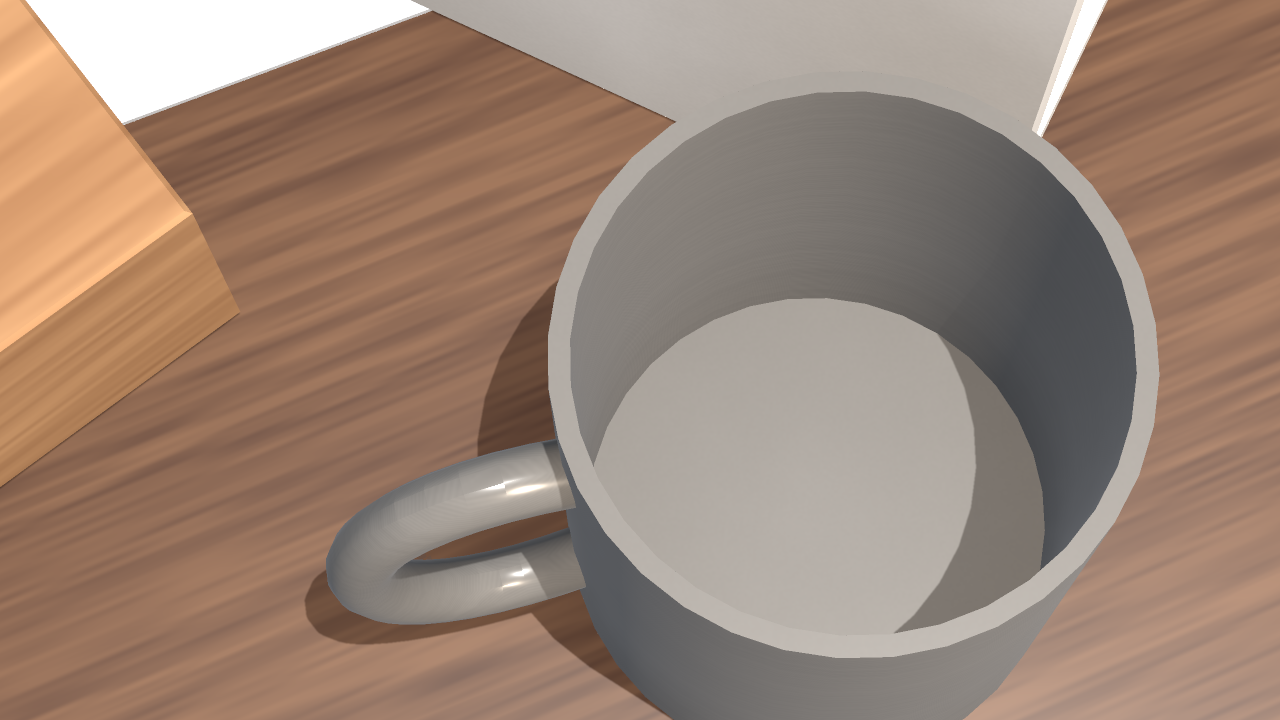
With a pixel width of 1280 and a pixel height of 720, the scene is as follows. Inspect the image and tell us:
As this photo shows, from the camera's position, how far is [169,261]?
0.45m

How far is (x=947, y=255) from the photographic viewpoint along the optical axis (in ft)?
1.46

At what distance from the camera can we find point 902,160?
0.41 metres

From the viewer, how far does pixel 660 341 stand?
47.2cm

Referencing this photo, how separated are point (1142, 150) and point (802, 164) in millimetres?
99

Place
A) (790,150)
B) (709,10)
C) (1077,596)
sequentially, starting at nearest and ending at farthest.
(790,150) → (709,10) → (1077,596)

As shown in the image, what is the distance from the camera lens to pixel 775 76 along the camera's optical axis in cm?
45.4

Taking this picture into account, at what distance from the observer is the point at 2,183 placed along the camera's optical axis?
1.433 feet

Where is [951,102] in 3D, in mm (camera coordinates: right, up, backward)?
(43, 35, -391)

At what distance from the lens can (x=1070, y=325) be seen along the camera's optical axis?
16.52 inches

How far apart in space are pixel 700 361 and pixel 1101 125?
83mm

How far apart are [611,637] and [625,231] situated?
0.08 meters

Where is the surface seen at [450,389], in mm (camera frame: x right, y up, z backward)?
(-32, -5, -483)

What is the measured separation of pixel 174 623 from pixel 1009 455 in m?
0.14

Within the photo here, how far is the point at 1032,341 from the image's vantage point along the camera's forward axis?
17.47 inches

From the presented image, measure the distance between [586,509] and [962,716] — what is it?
107 millimetres

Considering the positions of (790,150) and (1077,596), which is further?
(1077,596)

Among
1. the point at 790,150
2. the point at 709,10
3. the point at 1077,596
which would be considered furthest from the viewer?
the point at 1077,596

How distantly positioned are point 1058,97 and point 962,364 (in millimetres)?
49

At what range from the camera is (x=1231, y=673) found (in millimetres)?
469

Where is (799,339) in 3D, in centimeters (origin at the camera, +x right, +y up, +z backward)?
(2.7, 0.3, -48.1)

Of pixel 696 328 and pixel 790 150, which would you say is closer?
pixel 790 150
